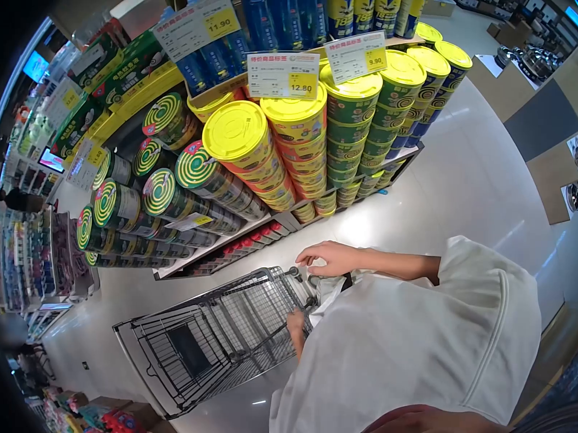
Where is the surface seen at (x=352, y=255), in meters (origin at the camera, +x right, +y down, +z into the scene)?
(0.134, 0.083, 0.457)

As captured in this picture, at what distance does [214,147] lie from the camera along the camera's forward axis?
42.3cm

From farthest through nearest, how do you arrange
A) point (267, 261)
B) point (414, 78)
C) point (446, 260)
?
point (267, 261) → point (414, 78) → point (446, 260)

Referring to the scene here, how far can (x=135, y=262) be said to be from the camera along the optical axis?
0.767 meters

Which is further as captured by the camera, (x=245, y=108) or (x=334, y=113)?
(x=334, y=113)

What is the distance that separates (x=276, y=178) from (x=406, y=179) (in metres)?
1.380

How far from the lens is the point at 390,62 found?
1.329ft

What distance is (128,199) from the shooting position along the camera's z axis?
48.6 cm

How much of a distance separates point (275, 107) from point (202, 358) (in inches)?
46.71

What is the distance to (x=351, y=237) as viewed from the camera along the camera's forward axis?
155.0 centimetres

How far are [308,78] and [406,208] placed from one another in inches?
58.64

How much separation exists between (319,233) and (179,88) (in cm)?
131.0

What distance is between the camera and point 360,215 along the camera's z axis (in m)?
1.598

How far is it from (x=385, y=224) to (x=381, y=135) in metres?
1.057

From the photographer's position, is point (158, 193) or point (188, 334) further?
point (188, 334)

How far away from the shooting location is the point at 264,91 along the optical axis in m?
0.408

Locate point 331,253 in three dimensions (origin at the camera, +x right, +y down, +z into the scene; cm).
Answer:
(9.2, 8.1, 47.7)

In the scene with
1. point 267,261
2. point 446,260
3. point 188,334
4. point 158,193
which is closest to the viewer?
point 446,260

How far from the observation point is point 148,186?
1.797ft

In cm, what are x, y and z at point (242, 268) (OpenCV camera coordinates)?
(-33.9, 37.3, 155.7)

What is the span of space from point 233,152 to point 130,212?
0.352 meters

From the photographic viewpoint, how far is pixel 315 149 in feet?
1.783

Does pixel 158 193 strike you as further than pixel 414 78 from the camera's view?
Yes
